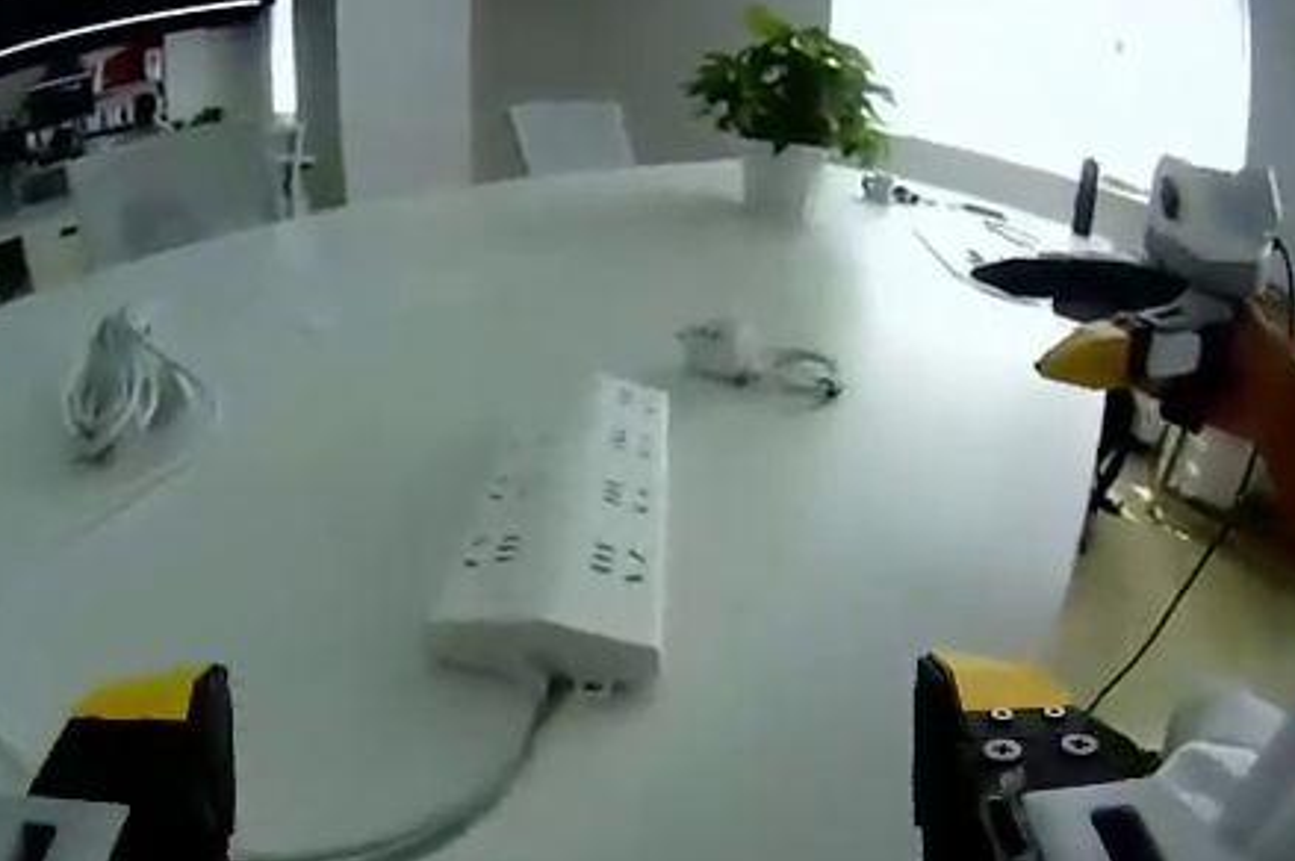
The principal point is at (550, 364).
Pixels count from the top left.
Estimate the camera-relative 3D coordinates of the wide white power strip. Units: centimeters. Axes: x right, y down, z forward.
(-0.3, 7.9, 22.9)
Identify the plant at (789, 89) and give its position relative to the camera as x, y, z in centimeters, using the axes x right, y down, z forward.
(36.8, -47.3, 88.5)
